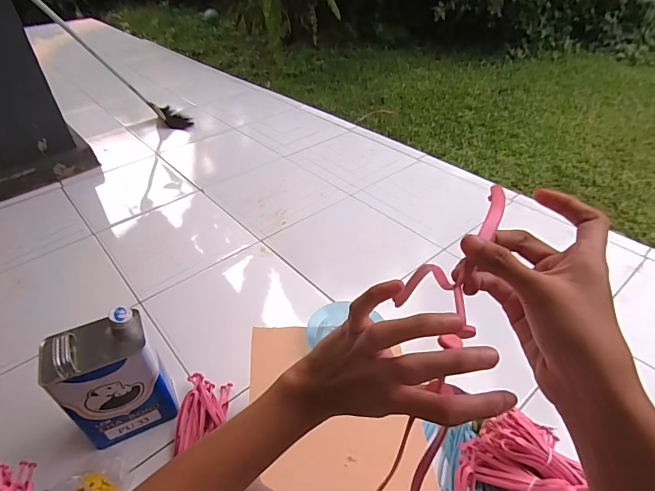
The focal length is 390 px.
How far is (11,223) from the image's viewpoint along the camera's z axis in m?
1.249

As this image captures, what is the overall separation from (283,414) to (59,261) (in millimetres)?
1098

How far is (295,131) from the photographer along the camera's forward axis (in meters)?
1.738

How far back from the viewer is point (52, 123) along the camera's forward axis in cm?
132.8

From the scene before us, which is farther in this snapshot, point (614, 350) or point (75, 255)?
point (75, 255)

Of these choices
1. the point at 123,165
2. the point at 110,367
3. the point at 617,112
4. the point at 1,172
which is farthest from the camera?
the point at 617,112

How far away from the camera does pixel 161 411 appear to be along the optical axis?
28.51 inches

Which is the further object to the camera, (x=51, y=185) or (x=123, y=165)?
(x=123, y=165)

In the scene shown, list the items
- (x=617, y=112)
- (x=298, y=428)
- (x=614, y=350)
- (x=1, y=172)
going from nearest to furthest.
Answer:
(x=614, y=350), (x=298, y=428), (x=1, y=172), (x=617, y=112)

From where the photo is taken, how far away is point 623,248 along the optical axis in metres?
1.175

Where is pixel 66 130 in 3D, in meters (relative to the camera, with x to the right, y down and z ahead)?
(-0.977, -0.429, 1.371)

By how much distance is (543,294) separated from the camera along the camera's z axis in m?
0.231

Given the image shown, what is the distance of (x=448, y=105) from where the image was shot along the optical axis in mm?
2431

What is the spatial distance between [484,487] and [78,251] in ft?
3.859

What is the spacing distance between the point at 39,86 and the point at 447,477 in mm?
1646

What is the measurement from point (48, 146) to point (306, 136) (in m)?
0.995

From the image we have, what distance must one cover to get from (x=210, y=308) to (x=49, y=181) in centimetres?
85.2

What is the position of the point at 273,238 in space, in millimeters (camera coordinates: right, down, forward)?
(-177, -22, 1219)

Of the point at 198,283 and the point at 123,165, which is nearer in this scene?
the point at 198,283

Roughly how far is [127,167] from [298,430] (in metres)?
1.655

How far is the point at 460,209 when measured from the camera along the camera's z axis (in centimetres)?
134.2

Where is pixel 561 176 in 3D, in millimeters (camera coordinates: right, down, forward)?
(1071, -318, 1899)

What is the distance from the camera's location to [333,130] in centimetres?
175.8
